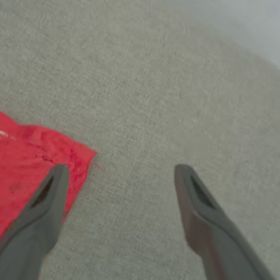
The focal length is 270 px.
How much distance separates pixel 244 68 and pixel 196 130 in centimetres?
10.9

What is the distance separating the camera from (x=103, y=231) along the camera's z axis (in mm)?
206

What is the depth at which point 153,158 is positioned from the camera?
23.7cm

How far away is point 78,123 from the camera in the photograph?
22.0 centimetres

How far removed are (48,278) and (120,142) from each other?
4.71 inches

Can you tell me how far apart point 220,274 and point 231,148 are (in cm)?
21.8

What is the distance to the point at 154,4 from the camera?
0.961 ft

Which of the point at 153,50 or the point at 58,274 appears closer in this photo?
the point at 58,274

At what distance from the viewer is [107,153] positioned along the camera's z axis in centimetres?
22.3

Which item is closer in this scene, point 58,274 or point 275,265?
point 58,274

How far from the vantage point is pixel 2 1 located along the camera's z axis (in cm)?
22.6

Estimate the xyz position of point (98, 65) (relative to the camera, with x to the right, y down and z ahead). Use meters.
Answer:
(-0.038, -0.066, 0.242)

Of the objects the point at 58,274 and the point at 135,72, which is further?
the point at 135,72

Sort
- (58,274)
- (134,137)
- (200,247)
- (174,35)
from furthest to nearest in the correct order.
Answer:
(174,35) > (134,137) > (58,274) > (200,247)

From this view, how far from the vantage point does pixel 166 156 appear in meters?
0.243

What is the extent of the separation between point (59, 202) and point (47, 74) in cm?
16.0

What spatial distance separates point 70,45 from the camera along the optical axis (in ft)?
0.778

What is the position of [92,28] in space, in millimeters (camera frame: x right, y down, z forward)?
(-44, -103, 251)

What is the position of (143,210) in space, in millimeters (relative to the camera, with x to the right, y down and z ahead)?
(2, 58, 222)

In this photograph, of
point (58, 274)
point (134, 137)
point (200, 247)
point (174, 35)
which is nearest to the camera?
point (200, 247)

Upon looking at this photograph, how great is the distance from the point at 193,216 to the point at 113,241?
140 mm

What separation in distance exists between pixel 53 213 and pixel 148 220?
149mm

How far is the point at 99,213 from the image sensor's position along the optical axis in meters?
0.208
